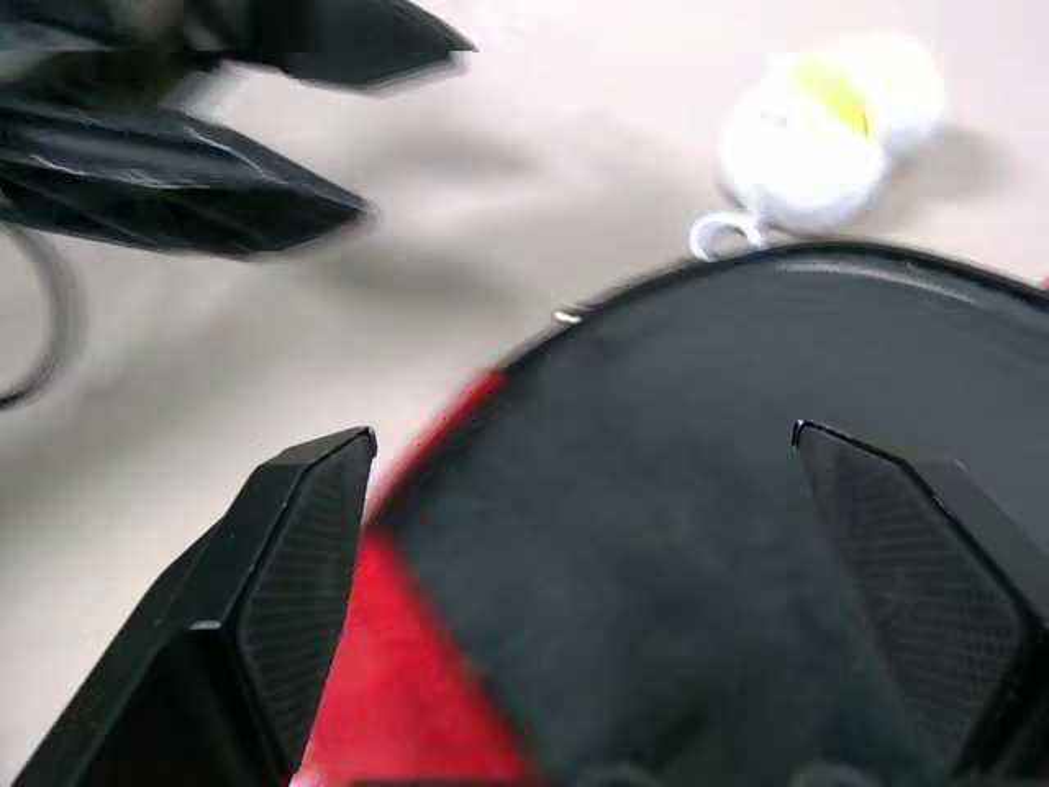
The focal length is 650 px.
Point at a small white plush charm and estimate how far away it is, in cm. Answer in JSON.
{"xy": [813, 138], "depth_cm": 20.6}
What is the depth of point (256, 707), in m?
0.06
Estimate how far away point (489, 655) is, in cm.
15.2
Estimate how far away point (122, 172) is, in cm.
11.4
